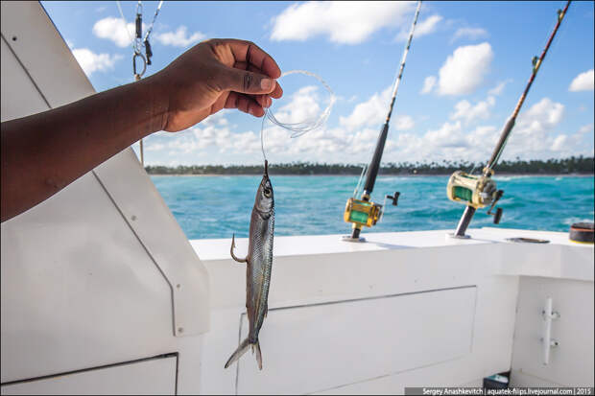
The spot at pixel [583, 233] or the small silver fish, which one's closer?
a: the spot at pixel [583, 233] b: the small silver fish
Answer: b
I need to know which of the spot at pixel [218, 44] and the fishing reel near [475, 192] is farther from the camera.
a: the spot at pixel [218, 44] b: the fishing reel near [475, 192]
Answer: b
How far does the spot at pixel [39, 142] lie from the point of view of this shot?
a: 21.2 centimetres b: 59.9 centimetres c: 42.3 centimetres d: 29.9 centimetres
Answer: b
Can you tell how far the spot at pixel [487, 266] is from the camera?
a: 73.6 centimetres b: 15.6 centimetres c: 33.9 centimetres d: 159.6 centimetres
Answer: d
